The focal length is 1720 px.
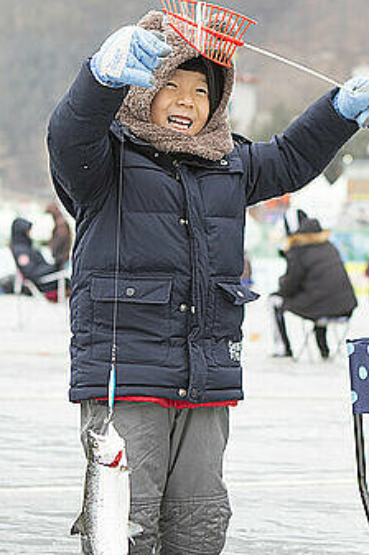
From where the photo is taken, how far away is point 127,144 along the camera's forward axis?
4.49 metres

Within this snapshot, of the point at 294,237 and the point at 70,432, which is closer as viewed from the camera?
the point at 70,432

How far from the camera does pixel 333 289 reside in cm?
1514

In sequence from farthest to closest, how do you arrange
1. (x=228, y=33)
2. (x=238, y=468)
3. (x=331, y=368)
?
(x=331, y=368) → (x=238, y=468) → (x=228, y=33)

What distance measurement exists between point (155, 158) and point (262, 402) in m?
7.76

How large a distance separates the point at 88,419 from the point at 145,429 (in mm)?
172

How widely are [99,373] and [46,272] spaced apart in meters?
15.8

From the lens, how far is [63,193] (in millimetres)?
4577

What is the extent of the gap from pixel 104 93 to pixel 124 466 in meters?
0.89

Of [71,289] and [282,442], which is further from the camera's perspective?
[282,442]

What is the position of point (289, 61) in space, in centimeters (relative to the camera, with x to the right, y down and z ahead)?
(25, -52, 413)

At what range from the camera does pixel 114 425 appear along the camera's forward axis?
4.33 m

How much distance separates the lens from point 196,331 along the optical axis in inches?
174

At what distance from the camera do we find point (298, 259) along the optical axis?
1520 cm

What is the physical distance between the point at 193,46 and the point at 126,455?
1065 millimetres

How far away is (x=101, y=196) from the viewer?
444 cm

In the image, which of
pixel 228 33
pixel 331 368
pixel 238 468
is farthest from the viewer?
pixel 331 368

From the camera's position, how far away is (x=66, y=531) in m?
6.67

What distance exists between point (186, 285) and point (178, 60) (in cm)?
58

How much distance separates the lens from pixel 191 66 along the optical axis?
177 inches

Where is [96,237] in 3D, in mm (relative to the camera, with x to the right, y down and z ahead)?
(-228, -102, 4437)

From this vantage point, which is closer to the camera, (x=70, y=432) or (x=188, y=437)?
(x=188, y=437)

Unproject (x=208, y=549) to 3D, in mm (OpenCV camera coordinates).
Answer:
(62, 701, 4428)
